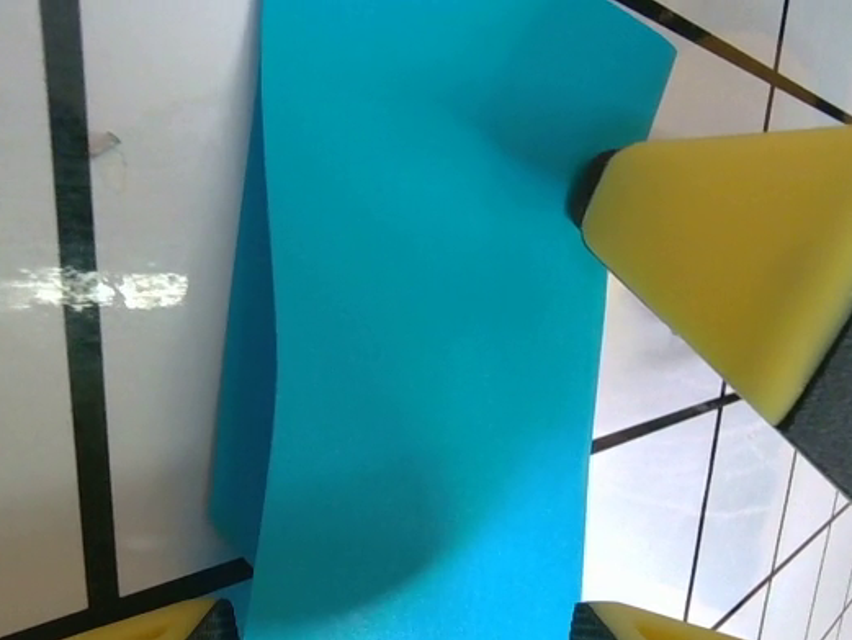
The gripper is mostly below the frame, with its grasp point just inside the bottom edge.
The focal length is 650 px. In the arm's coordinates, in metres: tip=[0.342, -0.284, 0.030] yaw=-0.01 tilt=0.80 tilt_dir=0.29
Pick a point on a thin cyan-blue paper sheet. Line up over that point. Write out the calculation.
Thin cyan-blue paper sheet: at (432, 125)
Going straight down, the gripper lands at: (332, 587)
Gap right in the image: about 0.023 m
Gap up in the image: about 0.073 m
Image right, in the arm's axes = (cos(yaw), sin(yaw)) = (cos(-0.01), sin(-0.01)) = (1.000, -0.010)
Image up, in the arm's axes = (-sin(yaw), cos(yaw)) = (0.010, 1.000)
Move = gap right * image right + gap up * image up = 0.023 * (1.000, -0.010) + 0.073 * (0.010, 1.000) = (0.024, 0.073) m
Target = tip + move = (0.342, -0.284) + (0.024, 0.073) = (0.366, -0.211) m
Length of the move = sqrt(0.024^2 + 0.073^2) = 0.077 m
Lined up already (within 0.02 m)? 0.077 >= 0.02, so no
